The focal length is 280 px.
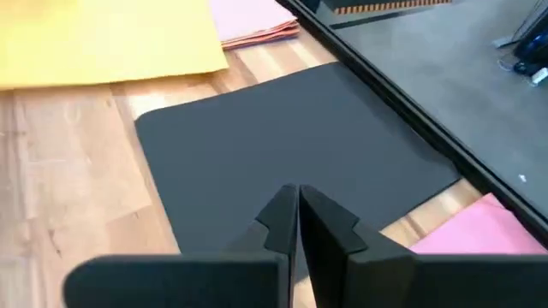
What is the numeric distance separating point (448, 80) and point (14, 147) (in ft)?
7.69

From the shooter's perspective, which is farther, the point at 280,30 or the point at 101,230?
the point at 280,30

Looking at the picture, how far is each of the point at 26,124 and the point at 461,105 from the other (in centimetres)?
217.7

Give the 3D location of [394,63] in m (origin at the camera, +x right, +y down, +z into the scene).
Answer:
(0.887, -0.668, 2.028)

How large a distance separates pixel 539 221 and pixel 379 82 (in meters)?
0.23

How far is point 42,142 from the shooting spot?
0.28 metres

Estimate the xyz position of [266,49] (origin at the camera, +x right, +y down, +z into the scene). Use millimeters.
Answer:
(-11, -161, 423)

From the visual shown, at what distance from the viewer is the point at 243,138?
31.2cm

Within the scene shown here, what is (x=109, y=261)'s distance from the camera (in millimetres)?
33

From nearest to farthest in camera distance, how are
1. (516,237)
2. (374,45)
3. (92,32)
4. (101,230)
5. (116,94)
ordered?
(101,230) → (516,237) → (116,94) → (92,32) → (374,45)

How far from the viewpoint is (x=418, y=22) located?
2.48 metres

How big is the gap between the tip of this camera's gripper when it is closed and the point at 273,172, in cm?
18.0

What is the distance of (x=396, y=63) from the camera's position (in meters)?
2.03

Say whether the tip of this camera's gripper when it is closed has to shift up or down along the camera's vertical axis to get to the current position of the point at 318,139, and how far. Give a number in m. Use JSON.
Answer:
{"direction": "up", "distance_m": 0.037}

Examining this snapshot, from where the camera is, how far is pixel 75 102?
314 mm

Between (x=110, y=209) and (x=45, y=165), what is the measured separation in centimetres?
8.4

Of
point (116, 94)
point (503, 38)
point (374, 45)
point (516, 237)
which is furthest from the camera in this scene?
point (503, 38)

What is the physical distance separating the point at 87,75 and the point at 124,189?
17.9 cm

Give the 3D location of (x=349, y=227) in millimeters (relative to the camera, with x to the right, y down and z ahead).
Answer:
(19, 18, 70)

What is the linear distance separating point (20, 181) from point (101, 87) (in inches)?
5.36

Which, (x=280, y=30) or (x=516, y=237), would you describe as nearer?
(x=516, y=237)

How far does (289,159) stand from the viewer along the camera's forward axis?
0.30 meters

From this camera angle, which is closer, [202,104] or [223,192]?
[223,192]

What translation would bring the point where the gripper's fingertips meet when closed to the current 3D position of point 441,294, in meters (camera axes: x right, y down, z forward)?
(0.011, -0.001, -0.074)

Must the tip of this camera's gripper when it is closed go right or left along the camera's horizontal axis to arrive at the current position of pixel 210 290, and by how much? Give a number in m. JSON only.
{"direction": "left", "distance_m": 0.018}

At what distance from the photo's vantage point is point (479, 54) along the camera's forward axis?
2261 millimetres

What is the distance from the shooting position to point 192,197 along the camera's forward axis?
26.1cm
